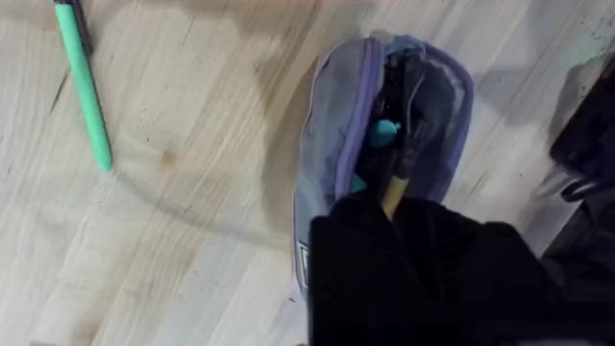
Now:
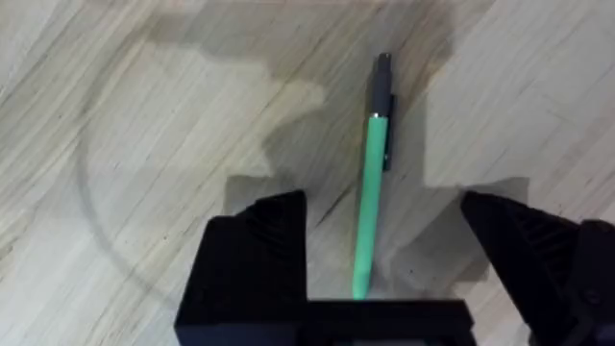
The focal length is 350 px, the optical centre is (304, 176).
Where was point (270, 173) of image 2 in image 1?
out of view
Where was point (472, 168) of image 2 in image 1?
[169, 42]
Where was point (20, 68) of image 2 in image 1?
out of view
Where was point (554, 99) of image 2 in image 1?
out of view
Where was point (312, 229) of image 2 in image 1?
[48, 115]
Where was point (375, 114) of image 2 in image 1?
[56, 2]
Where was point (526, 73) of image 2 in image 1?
out of view
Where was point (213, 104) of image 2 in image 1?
out of view
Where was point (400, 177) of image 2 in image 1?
[108, 58]
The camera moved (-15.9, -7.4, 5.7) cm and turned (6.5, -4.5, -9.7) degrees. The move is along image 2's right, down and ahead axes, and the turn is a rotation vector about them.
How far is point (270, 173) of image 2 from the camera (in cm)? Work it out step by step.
Match in image 1: out of view, so can't triangulate
Depth ≈ 20.2 cm
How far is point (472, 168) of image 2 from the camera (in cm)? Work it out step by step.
Match in image 1: (169, 42)
Lens distortion: small
Corrected for the turn = (169, 42) rotated by (-6.5, 4.5, 9.7) degrees = (224, 71)
Disparity in x = 224 - 472 = -248 px
Pixels from centre = 224 - 304 = -80 px
Depth = (focal length · move right - pixels from centre · move ahead) / disparity = (350 · (-15.9) - (-80) · 5.7) / (-248) = (-5565 - (-456)) / (-248) = -5109 / (-248) = 20.6 cm
